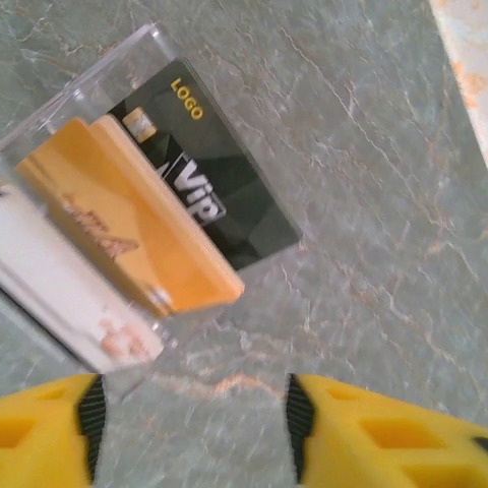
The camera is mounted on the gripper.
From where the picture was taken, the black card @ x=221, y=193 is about one hundred fifty-seven millimetres away.
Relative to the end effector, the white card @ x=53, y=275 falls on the left.
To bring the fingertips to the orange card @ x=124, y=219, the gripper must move twenty-seven millimetres left, sixteen millimetres up and sixty-nine millimetres forward.
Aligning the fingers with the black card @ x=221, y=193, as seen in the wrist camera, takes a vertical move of twenty-two millimetres up.
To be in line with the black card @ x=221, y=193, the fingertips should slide ten millimetres right.
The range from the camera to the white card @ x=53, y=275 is one hundred fifty millimetres.
